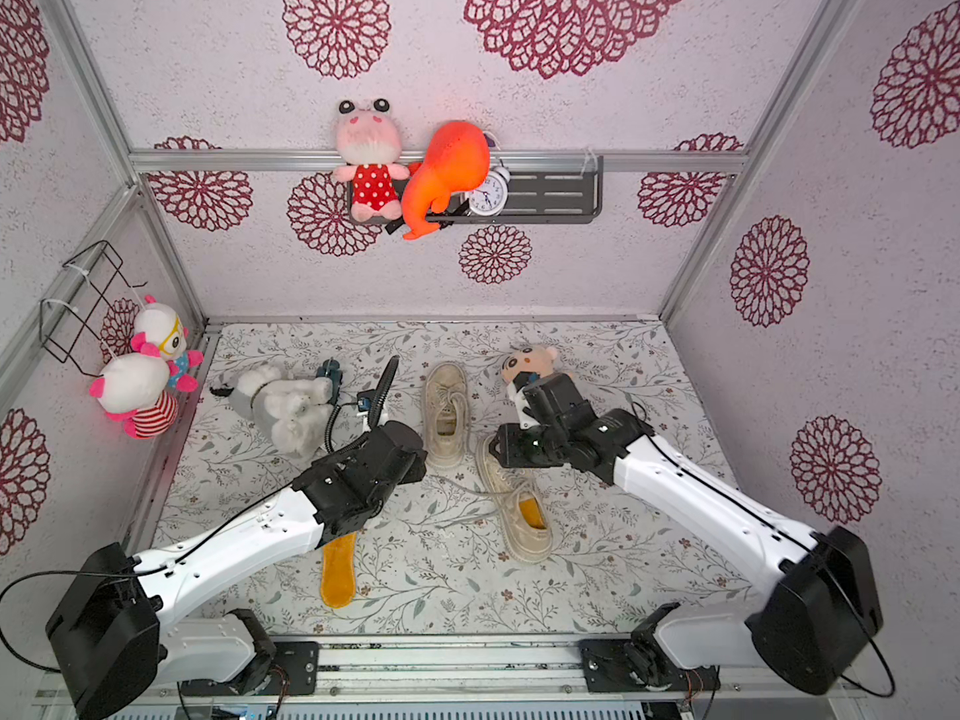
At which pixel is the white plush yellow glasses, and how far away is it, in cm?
(159, 331), 95.5 cm
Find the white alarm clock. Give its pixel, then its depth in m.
(490, 199), 0.919 m
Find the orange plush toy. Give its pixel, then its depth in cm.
(455, 160), 84.3 cm
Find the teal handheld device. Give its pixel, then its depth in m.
(330, 369), 1.023 m
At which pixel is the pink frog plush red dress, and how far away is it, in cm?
(370, 137), 83.5 cm
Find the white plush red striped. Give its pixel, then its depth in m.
(130, 390), 0.867 m
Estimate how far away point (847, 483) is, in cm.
77.2
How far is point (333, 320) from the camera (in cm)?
125.3
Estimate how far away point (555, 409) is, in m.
0.640
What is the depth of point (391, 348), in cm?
117.9
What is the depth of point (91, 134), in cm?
87.2
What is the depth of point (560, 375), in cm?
63.6
